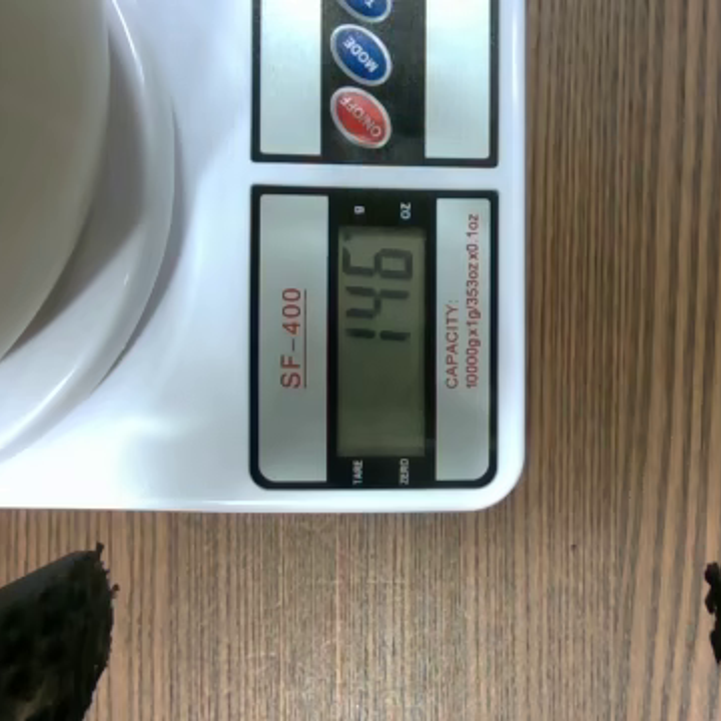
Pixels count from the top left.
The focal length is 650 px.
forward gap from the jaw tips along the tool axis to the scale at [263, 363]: 6 centimeters
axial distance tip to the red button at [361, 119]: 9 centimeters
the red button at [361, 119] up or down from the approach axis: Up
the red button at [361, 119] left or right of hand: Left
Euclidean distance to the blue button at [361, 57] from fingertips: 12 centimeters
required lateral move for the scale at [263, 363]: Left
